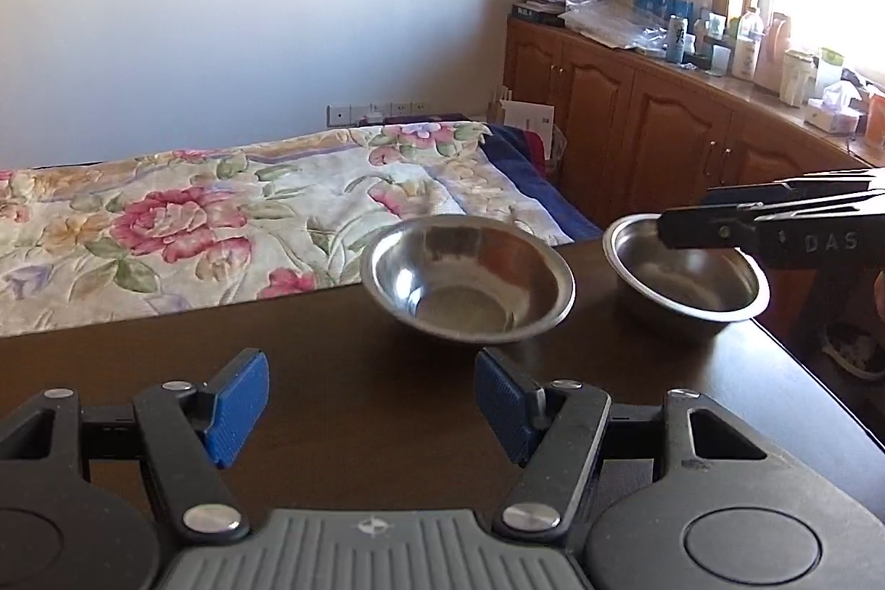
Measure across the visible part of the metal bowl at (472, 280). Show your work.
True size ≈ 13.1 cm
Edges: (361, 262), (574, 296)
Size in pixels = √((574 − 361)² + (296 − 262)²) = 216 px
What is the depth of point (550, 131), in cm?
192.9
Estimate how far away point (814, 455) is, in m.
0.231
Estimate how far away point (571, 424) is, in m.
0.082
